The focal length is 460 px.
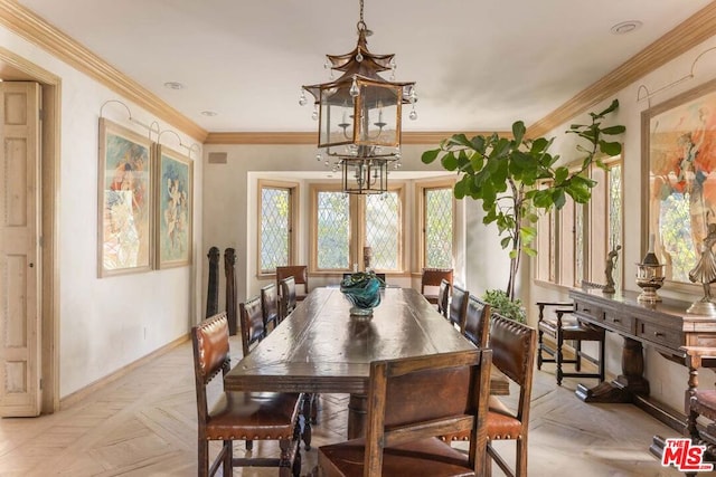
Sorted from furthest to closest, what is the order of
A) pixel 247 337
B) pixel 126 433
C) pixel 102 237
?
pixel 102 237 > pixel 126 433 > pixel 247 337

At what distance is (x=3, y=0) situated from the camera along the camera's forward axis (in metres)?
2.69

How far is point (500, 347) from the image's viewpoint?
6.85 feet

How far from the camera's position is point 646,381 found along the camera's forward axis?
3.54 metres

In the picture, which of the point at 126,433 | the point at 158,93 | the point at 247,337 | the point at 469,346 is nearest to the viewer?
the point at 469,346

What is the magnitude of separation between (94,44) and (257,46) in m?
1.20

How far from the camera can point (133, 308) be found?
4.40 metres

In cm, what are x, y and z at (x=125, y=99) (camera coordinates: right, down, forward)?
(-214, -128, 423)

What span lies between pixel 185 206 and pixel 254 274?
1.39m

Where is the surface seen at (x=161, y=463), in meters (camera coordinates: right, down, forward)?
(-1.10, 1.26, 2.57)

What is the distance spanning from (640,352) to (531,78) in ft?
7.98

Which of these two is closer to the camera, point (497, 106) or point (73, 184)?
point (73, 184)

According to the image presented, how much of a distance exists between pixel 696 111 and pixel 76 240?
446 cm

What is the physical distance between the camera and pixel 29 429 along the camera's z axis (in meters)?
3.00

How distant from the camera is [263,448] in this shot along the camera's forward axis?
276 centimetres

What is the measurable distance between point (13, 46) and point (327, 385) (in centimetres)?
298

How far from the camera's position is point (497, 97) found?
4.57 meters

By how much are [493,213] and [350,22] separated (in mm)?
2612

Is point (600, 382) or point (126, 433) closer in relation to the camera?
point (126, 433)

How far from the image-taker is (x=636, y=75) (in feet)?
12.0

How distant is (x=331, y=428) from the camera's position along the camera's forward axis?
3.07 m

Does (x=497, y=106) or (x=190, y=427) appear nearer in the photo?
(x=190, y=427)

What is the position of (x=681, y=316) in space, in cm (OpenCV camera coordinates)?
(176, 42, 249)
